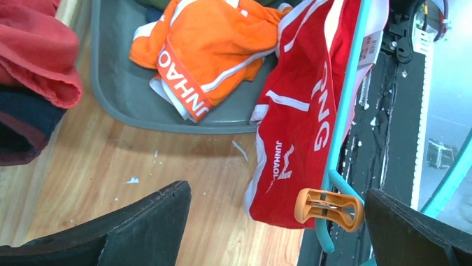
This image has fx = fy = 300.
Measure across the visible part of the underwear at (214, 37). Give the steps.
Actual size ≈ 17.7 cm
Edge pixels: (153, 89), (256, 3)
Size in the image = √((256 − 153)² + (89 − 3)²) = 134 px
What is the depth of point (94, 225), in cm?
8.9
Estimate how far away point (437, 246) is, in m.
0.080
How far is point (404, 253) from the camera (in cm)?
10.0
